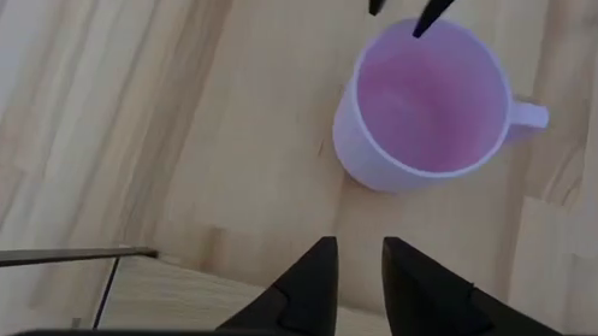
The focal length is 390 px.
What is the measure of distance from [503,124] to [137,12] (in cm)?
25.6

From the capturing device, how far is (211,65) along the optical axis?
28.8 centimetres

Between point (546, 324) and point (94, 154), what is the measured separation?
0.342m

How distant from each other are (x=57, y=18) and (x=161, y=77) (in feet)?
0.270

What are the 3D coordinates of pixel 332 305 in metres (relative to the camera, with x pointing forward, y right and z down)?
(0.083, 0.007, 0.030)

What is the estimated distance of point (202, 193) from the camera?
27.0cm

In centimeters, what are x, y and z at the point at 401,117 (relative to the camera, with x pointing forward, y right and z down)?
(28.3, 7.5, -3.7)

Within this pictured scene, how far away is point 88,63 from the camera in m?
0.283

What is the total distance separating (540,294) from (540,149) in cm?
11.1

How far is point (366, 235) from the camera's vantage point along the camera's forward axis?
0.271m

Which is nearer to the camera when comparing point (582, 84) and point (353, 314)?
point (353, 314)

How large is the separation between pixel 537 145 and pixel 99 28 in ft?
1.102

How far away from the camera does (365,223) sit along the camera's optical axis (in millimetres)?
273

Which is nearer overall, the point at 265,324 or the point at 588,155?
the point at 265,324

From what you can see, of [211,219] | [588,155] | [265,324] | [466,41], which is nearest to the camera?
[265,324]

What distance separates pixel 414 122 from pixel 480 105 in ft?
0.213

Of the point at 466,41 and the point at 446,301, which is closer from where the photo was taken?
the point at 446,301

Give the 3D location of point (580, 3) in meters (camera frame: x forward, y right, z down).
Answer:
(0.321, 0.240, -0.141)

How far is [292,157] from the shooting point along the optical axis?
0.915 ft

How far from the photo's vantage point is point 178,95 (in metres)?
0.282

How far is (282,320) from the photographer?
61mm

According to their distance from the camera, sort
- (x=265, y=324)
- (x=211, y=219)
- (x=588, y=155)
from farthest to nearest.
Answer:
(x=588, y=155)
(x=211, y=219)
(x=265, y=324)

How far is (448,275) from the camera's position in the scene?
77 mm
